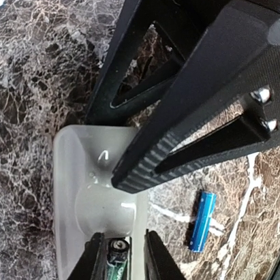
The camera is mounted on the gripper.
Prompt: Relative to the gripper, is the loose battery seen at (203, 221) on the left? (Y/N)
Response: N

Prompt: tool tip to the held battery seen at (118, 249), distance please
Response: 0.8 cm

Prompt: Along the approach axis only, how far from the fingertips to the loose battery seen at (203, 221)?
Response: 3.7 cm

